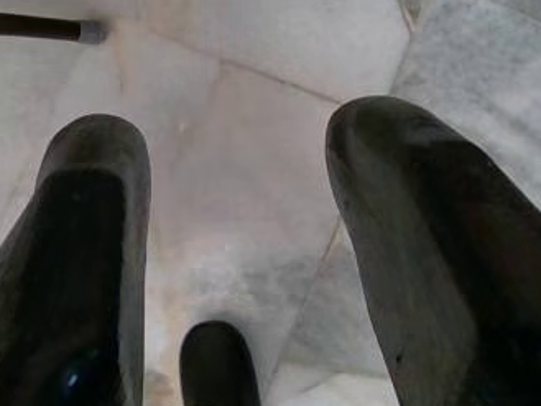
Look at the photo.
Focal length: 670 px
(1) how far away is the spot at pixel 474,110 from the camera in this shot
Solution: around 696 mm
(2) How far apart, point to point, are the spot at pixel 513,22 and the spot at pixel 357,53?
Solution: around 159 mm
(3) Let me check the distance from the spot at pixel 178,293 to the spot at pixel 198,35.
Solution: around 271 mm
